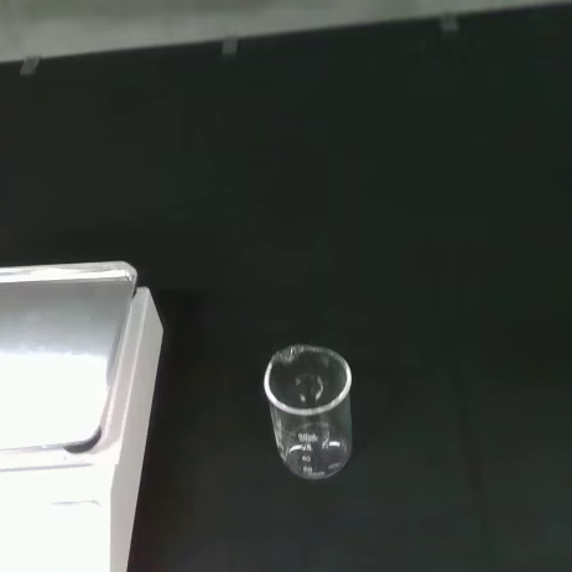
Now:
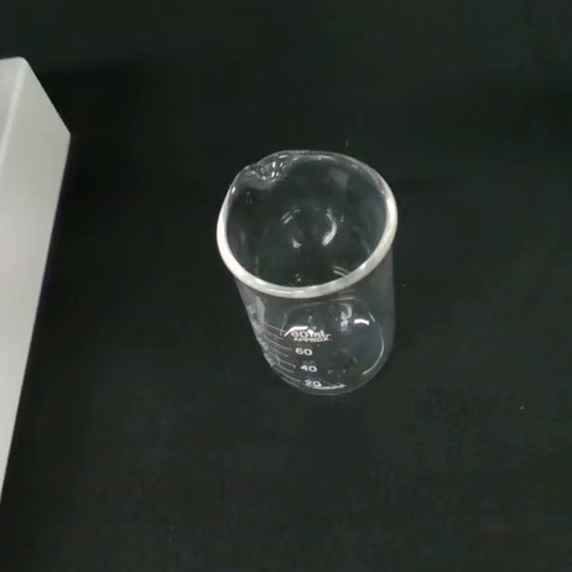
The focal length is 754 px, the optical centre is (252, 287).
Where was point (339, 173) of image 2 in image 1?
[324, 358]
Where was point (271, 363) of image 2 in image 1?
[284, 459]
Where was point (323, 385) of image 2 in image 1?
[313, 471]
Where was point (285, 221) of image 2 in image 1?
[297, 383]
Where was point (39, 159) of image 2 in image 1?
[152, 341]
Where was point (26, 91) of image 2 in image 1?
[149, 303]
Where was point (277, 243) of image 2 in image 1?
[292, 395]
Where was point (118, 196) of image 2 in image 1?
[192, 364]
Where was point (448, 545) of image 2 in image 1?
[377, 557]
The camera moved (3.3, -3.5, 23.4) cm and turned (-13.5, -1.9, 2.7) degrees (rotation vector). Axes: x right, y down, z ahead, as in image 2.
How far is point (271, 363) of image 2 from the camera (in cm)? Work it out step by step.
Match in image 1: (284, 459)
Lens distortion: small
Corrected for the turn = (284, 459) rotated by (13.5, 1.9, -2.7) degrees = (312, 276)
Parallax in y = 276 - 363 = -87 px
Pixels from centre = 276 - 287 = -11 px
Depth = (focal length * move down - pixels from centre * move ahead) / parallax = (754 * (-3.5) - (-11) * 23.4) / (-87) = (-2639 - (-257.4)) / (-87) = -2381.6 / (-87) = 27.4 cm
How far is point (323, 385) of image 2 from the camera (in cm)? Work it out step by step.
Match in image 1: (313, 471)
Lens distortion: small
Corrected for the turn = (313, 471) rotated by (13.5, 1.9, -2.7) degrees = (341, 287)
Parallax in y = 287 - 385 = -98 px
Pixels from centre = 287 - 287 = 0 px
Depth = (focal length * move down - pixels from centre * move ahead) / parallax = (754 * (-3.5) - 0 * 23.4) / (-98) = (-2639 - 0) / (-98) = -2639 / (-98) = 26.9 cm
